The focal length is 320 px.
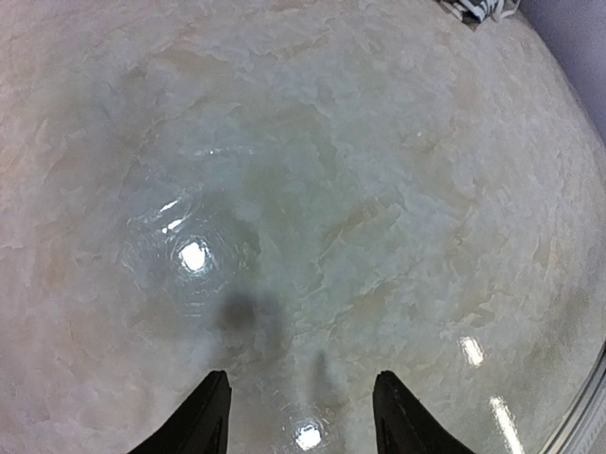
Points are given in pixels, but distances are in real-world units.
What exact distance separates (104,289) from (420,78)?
30.1 cm

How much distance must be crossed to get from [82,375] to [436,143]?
1.021ft

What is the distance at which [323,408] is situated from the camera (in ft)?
0.60

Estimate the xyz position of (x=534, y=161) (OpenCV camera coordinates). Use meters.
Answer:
(0.256, -0.067, 0.285)

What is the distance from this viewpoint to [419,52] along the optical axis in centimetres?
27.1

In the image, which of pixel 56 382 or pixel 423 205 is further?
pixel 423 205

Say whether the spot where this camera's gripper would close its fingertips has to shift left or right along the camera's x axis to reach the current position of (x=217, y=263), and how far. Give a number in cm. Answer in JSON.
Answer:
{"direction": "left", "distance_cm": 5.0}

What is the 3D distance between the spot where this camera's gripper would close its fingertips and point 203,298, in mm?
107

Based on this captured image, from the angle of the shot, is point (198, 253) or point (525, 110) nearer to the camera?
point (198, 253)

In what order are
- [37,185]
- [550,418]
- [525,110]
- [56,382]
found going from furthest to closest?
[525,110] → [550,418] → [37,185] → [56,382]

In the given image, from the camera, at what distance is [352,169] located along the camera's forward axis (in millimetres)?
223

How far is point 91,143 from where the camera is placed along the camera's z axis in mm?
181

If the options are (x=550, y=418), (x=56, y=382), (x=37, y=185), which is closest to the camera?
(x=56, y=382)

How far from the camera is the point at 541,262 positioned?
258mm

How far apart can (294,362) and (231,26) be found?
0.834 feet

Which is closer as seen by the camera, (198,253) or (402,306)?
(198,253)

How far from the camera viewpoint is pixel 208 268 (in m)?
0.19

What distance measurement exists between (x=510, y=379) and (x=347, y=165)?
0.786 feet

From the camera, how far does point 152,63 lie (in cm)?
20.3

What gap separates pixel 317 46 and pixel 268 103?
7.5 centimetres

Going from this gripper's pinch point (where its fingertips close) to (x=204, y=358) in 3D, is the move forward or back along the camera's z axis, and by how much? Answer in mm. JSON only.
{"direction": "forward", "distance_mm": 82}

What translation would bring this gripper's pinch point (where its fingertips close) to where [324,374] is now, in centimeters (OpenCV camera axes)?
(1.5, 4.4, 9.7)

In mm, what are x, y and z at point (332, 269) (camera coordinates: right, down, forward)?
(21, 30, 205)

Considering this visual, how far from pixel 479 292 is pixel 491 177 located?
0.11 meters

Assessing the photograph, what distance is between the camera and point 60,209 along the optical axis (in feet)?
0.55

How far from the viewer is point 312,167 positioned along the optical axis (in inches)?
8.49

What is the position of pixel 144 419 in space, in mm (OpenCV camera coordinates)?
(-96, 121, 156)
